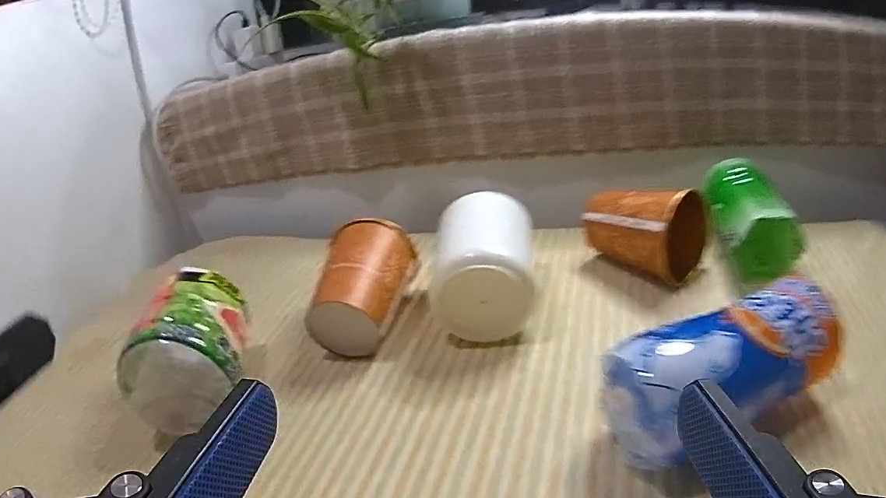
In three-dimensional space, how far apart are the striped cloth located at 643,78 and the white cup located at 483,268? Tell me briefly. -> I'd say 25.7 cm.
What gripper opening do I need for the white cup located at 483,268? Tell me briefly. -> Around 5.9 cm, I'd say.
